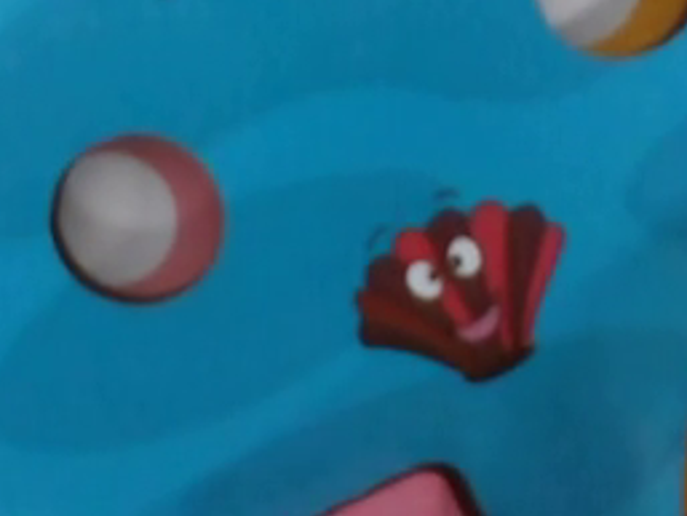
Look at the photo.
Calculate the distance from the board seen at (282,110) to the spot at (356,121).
0.005 meters
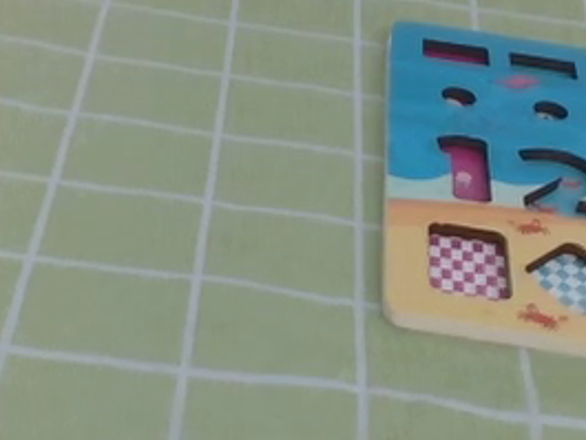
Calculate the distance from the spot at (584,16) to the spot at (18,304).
0.297 meters
